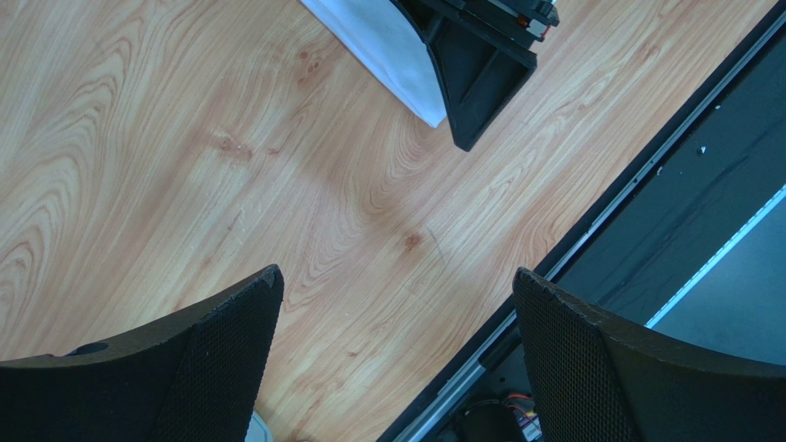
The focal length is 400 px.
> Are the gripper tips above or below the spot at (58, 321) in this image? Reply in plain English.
In the image, the gripper tips are above the spot at (58, 321).
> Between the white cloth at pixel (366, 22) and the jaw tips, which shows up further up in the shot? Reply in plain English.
In the shot, the white cloth at pixel (366, 22) appears further up.
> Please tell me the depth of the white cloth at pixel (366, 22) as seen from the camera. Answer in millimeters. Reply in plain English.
By my estimate, the white cloth at pixel (366, 22) is 297 mm from the camera.
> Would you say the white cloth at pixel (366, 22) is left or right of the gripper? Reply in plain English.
The white cloth at pixel (366, 22) is positioned to the gripper's left.
